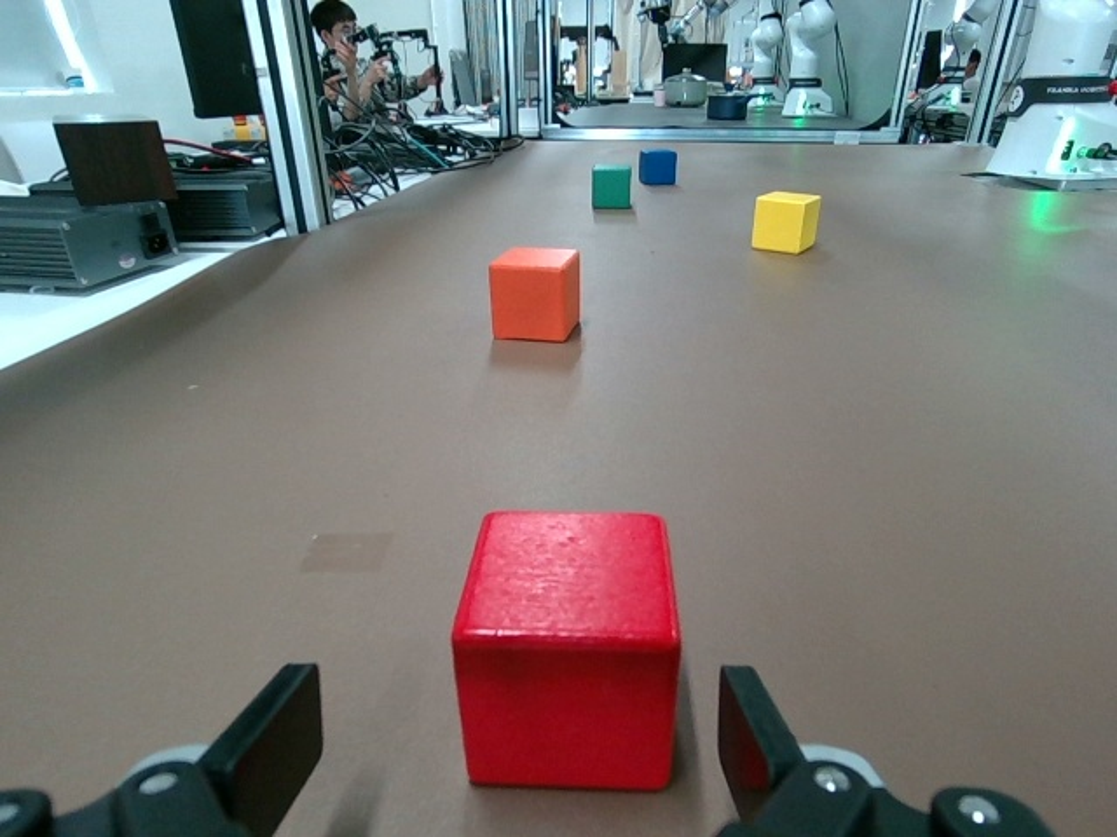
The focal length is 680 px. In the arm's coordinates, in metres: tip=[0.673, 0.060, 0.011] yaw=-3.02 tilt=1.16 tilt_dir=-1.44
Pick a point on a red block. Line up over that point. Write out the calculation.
Red block: at (568, 647)
Spot straight below the gripper: (521, 681)
Gap right in the image ≈ 0.012 m
Gap up in the image ≈ -0.012 m, after correcting for the viewing angle (in raw pixels, the point is above the landing spot)
Image right, in the arm's axes = (cos(yaw), sin(yaw)) = (cos(-3.02), sin(-3.02)) = (-0.993, -0.121)
Image up, in the arm's axes = (-sin(yaw), cos(yaw)) = (0.121, -0.993)
Move = gap right * image right + gap up * image up = 0.012 * (-0.993, -0.121) + (-0.012) * (0.121, -0.993) = (-0.013, 0.010) m
Goal = tip + move = (0.673, 0.060) + (-0.013, 0.010) = (0.660, 0.070) m
Distance to move = sqrt((-0.013)^2 + 0.010^2) = 0.016 m
Lined up to begin with (within 0.02 m)? 0.016 < 0.02, so yes
